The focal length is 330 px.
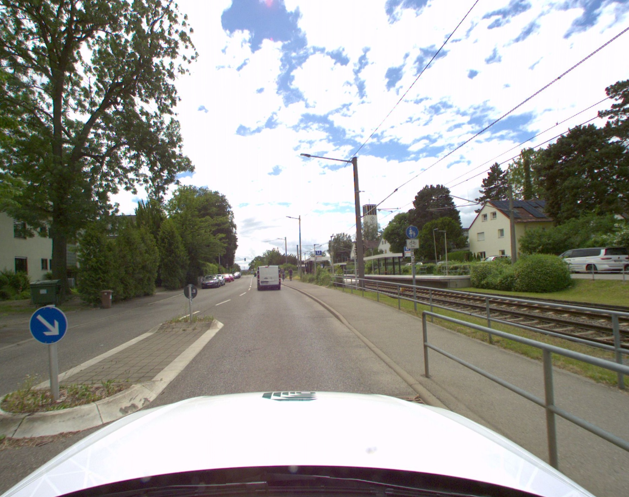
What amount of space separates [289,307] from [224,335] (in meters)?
5.60

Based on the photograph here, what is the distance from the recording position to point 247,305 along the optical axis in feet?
46.5

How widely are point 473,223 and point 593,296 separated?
3978 cm

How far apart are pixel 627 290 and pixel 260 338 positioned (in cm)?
1917

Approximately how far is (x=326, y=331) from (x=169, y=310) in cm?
890

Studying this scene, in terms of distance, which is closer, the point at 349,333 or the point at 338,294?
the point at 349,333

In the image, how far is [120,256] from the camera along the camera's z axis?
18.8 metres

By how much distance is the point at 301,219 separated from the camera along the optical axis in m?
44.7

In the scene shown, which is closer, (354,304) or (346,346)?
(346,346)

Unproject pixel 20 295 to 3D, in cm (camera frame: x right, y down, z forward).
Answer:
(-2066, 325, 2075)

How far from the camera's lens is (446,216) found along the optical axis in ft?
188

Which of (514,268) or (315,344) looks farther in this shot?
(514,268)

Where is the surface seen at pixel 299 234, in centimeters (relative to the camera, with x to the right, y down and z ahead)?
(-230, -182, 4412)

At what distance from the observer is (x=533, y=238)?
35.3m

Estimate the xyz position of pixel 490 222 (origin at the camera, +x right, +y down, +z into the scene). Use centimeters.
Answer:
(2554, -366, 5118)

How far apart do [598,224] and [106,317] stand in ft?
124

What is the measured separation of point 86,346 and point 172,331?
192cm

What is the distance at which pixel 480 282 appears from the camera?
83.2ft

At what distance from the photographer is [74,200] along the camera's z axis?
20134 mm

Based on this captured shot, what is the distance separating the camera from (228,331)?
7.80m

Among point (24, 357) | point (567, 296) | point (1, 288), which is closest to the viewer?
point (24, 357)

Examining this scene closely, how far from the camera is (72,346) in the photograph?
22.9 feet

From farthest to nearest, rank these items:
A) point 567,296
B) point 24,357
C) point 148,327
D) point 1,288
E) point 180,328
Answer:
point 1,288 → point 567,296 → point 148,327 → point 180,328 → point 24,357
